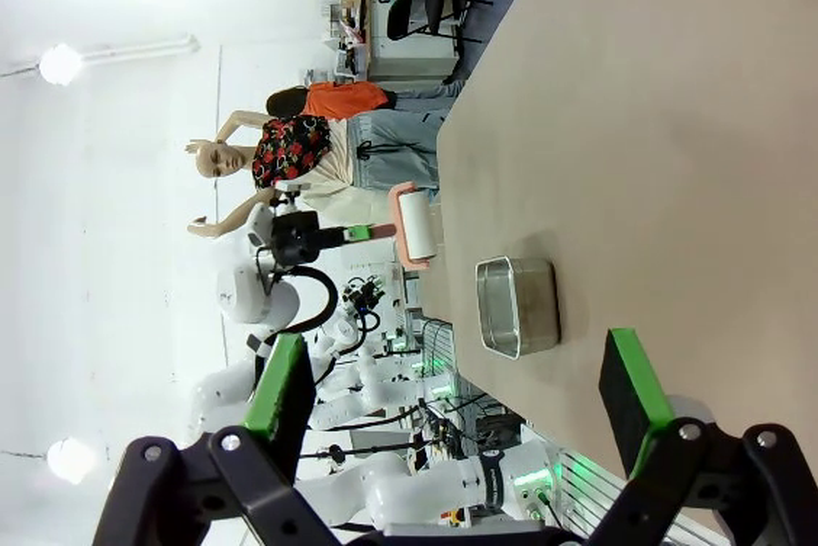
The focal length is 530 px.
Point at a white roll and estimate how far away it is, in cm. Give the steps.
Position in the image: (414, 204)
Endpoints: (411, 192), (423, 257)
Apparent size = √((423 - 411)² + (257 - 192)²) = 66 px
Physical size ≈ 10.1 cm
Distance = focal length × physical size / apparent size = 530 × 10.1 / 66 = 81.1 cm
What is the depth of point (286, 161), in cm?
197.4
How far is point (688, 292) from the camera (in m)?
0.374
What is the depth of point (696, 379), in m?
0.362
